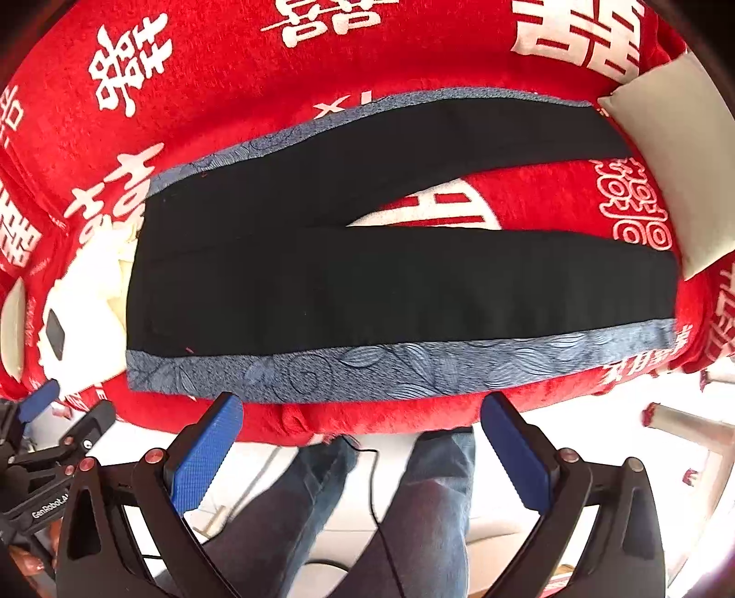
[INFO] depth of point x=514, y=306: 25 centimeters
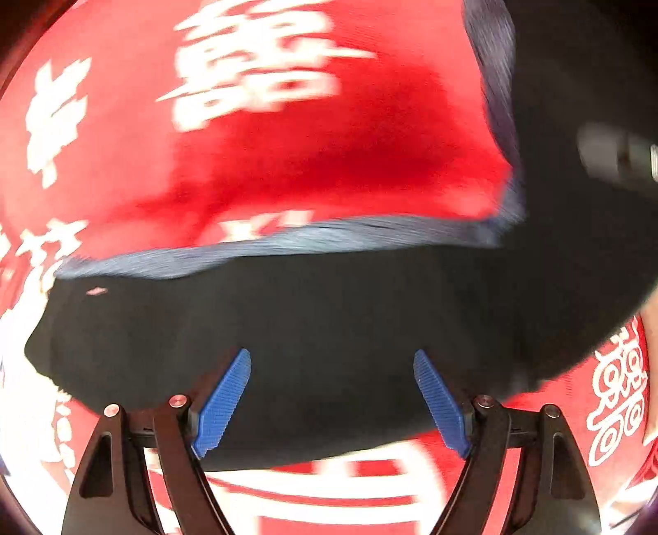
[INFO] depth of the red blanket at x=288, y=165: 25 centimeters
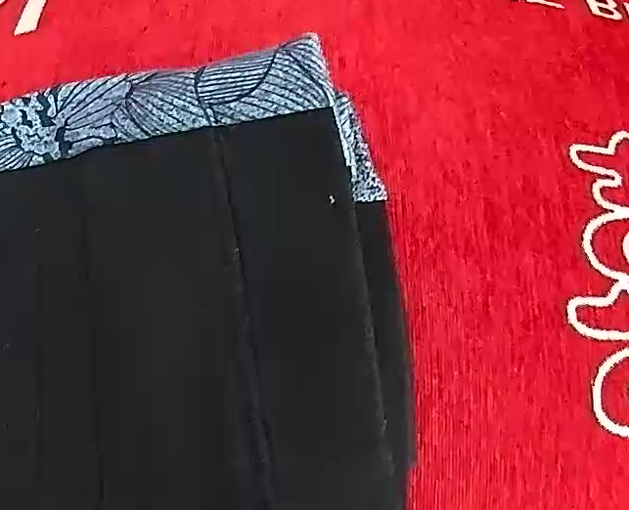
[INFO] depth of point x=334, y=299: 19 centimeters
